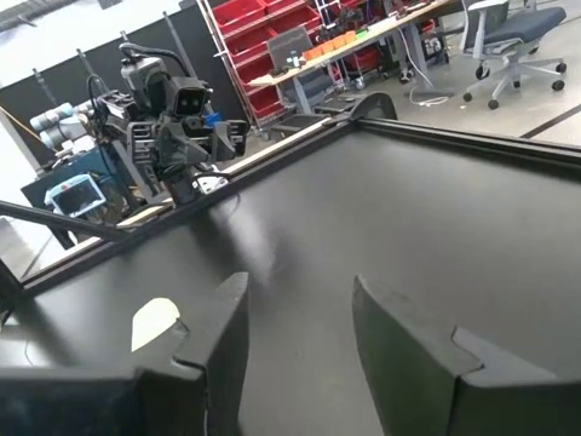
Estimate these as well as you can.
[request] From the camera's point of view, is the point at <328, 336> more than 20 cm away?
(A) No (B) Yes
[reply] B
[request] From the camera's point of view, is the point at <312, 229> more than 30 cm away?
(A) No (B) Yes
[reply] B
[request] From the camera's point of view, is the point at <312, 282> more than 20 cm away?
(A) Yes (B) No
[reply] A
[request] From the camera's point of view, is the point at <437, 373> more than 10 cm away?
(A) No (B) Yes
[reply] A
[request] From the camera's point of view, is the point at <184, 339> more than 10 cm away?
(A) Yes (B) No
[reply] B
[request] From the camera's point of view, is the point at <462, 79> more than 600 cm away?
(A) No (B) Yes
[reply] A
